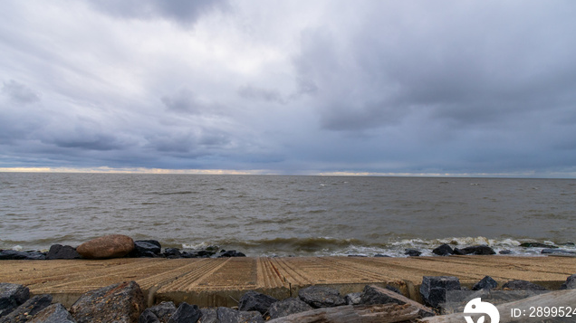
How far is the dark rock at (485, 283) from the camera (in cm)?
395.1
